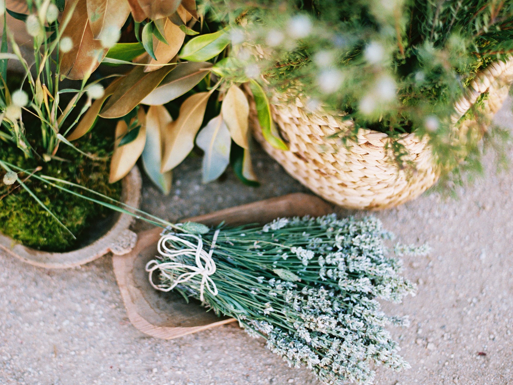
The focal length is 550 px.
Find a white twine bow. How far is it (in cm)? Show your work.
Pixel: (186, 269)
Opposite edges: (150, 260), (214, 272)
Size in pixels = √((214 - 150)² + (272 - 260)²) = 65 px
Real size ≈ 8.5 cm
Depth = focal length × real size / size in pixels = 550 × 8.5 / 65 = 71.9 cm
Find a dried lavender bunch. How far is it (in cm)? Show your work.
Pixel: (298, 288)
Opposite edges: (160, 243), (407, 323)
Size in pixels = √((407 - 160)² + (323 - 243)²) = 260 px
Real size ≈ 33.4 cm
Depth = focal length × real size / size in pixels = 550 × 33.4 / 260 = 70.7 cm
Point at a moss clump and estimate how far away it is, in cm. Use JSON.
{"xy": [24, 206], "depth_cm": 72.1}
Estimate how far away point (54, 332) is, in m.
0.779
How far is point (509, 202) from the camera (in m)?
0.848
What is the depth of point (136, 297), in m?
0.751
